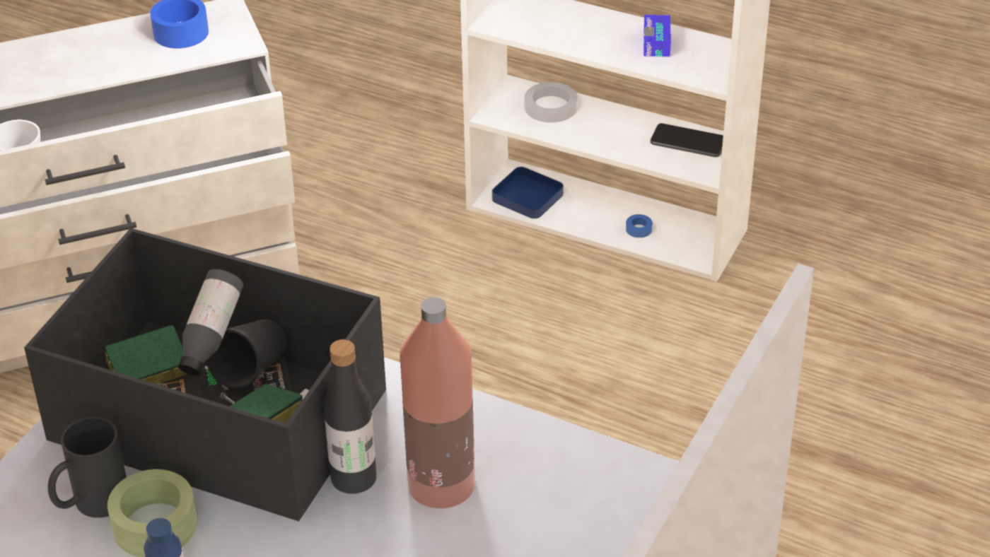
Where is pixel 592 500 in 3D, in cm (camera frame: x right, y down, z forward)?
(12.5, 28.6, 241.1)

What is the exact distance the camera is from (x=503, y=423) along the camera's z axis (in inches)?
99.08

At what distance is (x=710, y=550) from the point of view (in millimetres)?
2113

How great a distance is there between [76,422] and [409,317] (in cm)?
139.8

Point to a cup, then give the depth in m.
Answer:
[246,353], 2.557 m

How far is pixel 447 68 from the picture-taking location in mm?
4368

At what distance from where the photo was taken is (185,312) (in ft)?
8.627

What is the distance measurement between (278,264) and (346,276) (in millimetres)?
300

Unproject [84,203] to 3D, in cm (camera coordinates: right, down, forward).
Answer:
(-71.4, -13.0, 325.6)

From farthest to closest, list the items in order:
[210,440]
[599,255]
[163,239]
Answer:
[599,255]
[163,239]
[210,440]

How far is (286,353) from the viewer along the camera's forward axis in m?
2.596

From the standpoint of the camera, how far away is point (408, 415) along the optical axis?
231.8 cm

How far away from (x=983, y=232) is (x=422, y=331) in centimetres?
199.3

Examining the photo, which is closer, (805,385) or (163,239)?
(163,239)

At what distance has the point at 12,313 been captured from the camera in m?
3.391

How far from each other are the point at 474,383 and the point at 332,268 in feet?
1.475

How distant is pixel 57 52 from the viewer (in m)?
3.371

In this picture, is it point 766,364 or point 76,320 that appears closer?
point 766,364
